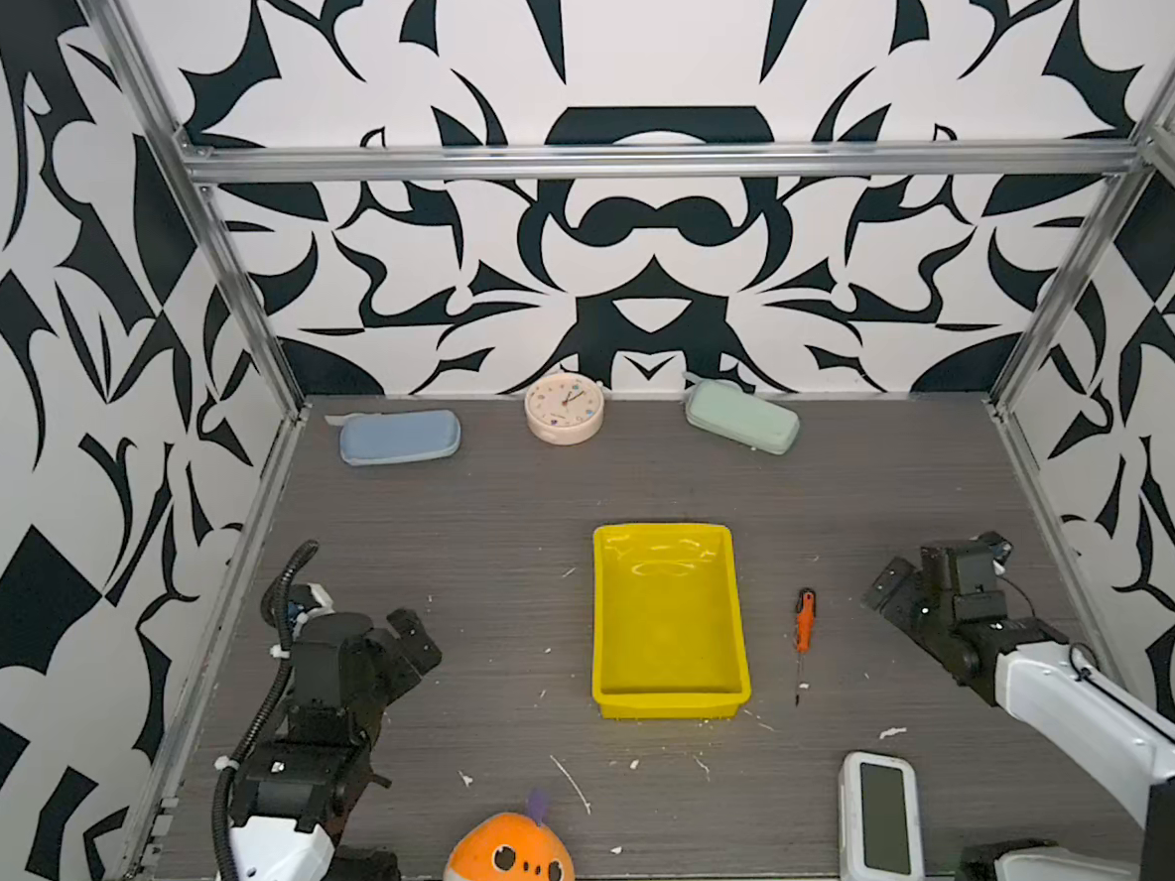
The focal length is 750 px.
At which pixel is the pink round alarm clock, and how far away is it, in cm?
(563, 409), 118.5 cm
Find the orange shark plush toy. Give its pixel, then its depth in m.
(508, 876), 0.707 m
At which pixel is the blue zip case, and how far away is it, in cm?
(399, 435), 115.1 cm
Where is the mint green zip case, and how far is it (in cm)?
(753, 420), 118.3 cm
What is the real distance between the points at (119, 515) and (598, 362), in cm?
69.3
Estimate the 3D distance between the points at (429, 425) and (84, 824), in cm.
63.8
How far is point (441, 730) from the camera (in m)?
0.895
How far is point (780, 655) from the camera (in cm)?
94.8
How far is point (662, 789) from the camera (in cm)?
85.1
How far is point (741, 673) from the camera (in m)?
0.860
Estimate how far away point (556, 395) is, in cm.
121.2
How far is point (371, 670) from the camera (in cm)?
62.9
